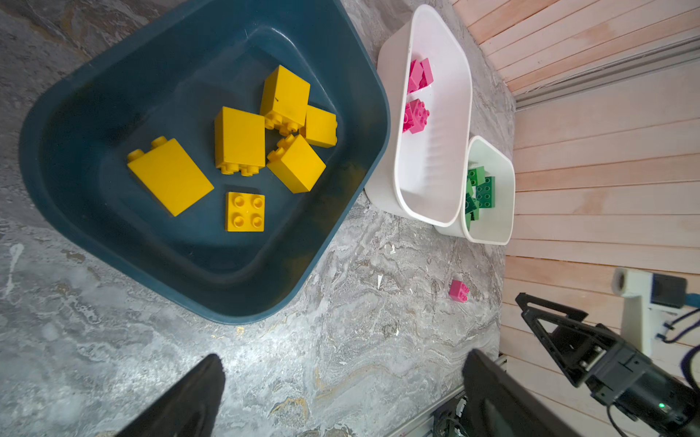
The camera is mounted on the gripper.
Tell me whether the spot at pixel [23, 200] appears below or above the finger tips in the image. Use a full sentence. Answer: In the image, the spot at pixel [23, 200] is above the finger tips.
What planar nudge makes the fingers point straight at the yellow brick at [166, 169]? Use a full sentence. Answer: Lining up the fingers on the yellow brick at [166, 169] means moving them 0.114 metres to the left and 0.046 metres up.
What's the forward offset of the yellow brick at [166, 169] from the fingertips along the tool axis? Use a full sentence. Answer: Projected onto the approach axis, the distance from the fingertips to the yellow brick at [166, 169] comes to 0.101 metres.
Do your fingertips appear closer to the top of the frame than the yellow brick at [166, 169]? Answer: No.
